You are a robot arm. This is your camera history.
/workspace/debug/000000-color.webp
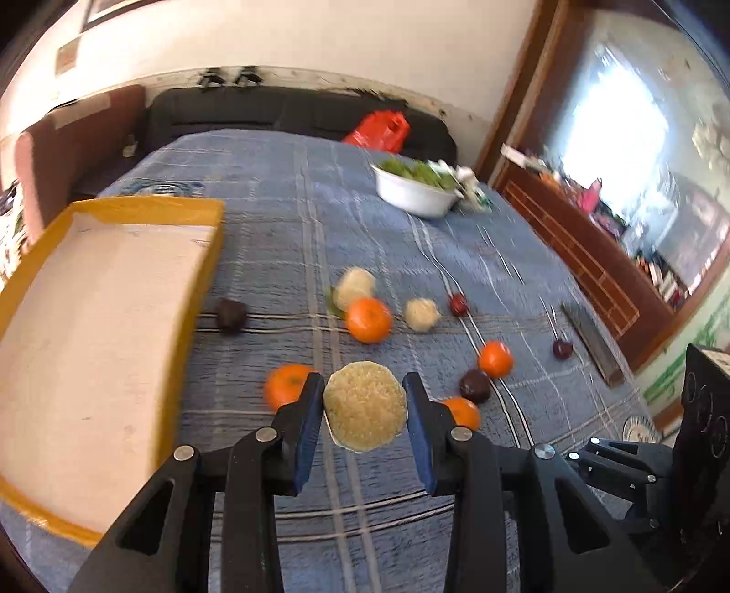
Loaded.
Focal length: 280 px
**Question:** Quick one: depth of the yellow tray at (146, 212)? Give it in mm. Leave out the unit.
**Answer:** 241

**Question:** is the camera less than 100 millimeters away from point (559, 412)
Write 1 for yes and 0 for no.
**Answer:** 0

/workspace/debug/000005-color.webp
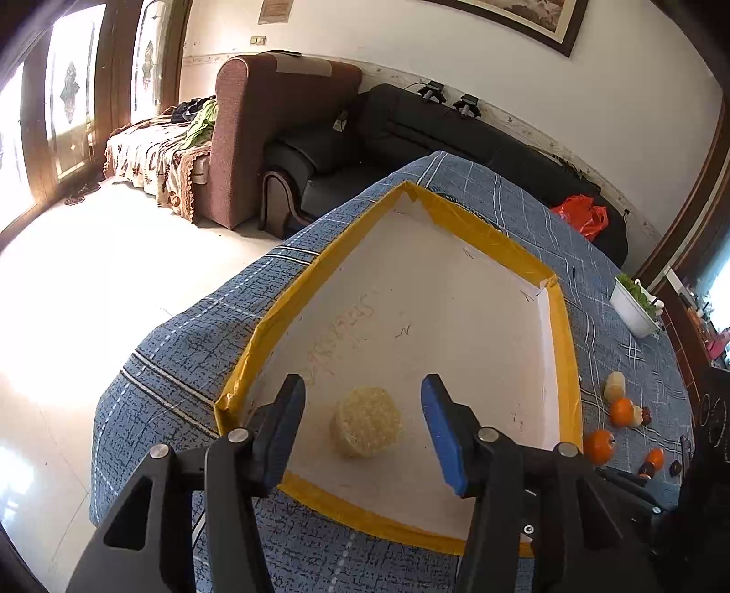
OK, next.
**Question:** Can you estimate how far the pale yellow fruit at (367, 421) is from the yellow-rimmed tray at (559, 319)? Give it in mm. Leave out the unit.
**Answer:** 249

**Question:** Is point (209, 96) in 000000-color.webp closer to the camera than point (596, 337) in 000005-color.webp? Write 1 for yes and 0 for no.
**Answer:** 0

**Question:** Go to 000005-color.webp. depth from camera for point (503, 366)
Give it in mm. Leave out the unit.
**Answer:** 223

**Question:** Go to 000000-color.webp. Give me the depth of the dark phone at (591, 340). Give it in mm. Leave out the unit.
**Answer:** 320

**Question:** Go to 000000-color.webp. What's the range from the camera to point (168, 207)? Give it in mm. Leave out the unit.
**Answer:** 247

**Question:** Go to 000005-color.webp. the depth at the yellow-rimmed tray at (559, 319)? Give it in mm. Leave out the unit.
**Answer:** 254

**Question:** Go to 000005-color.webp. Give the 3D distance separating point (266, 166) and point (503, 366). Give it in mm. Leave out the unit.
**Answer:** 1364

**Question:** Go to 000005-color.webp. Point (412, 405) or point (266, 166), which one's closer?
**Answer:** point (412, 405)

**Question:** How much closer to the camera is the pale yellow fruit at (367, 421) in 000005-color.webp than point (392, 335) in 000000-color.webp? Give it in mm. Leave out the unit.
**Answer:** 118

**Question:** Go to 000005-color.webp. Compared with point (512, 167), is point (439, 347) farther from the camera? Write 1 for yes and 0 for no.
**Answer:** 0

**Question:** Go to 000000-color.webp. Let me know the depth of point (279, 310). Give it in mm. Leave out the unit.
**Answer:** 233

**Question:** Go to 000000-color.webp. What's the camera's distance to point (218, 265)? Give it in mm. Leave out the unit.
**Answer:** 251

